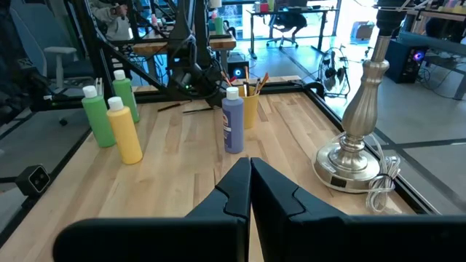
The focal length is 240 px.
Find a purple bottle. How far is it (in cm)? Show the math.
Pixel: (231, 102)
Endpoints: (223, 120), (243, 120)
Span in pixels = 243 − 223 = 20 px
True span ≈ 4.8 cm
Distance from the camera = focal length × true span / span in pixels = 240 × 4.8 / 20 = 57.6 cm
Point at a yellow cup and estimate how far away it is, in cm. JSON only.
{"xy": [251, 100], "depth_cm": 64.1}
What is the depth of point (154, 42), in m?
1.646
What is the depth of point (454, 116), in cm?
234.2
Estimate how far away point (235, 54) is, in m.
2.322
